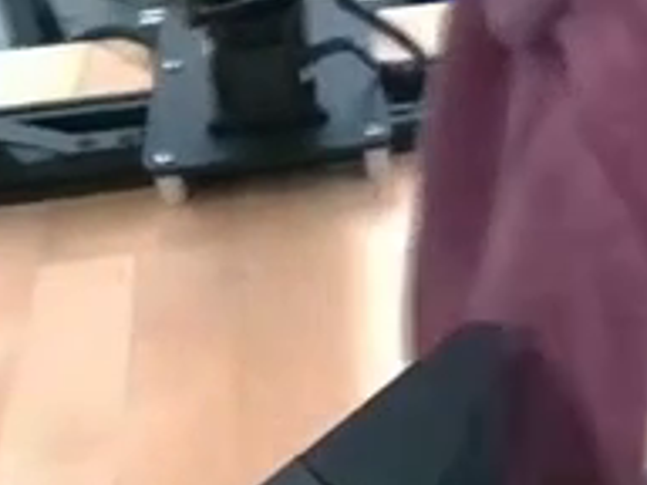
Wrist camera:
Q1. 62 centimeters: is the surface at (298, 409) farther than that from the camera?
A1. no

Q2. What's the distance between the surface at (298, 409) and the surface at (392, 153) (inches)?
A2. 7.7 inches

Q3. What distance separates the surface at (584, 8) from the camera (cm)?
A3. 11.6 centimeters

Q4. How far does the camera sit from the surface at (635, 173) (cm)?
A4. 10.9 centimeters

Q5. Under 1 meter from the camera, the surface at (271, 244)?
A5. yes

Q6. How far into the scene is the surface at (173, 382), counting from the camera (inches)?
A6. 18.8 inches

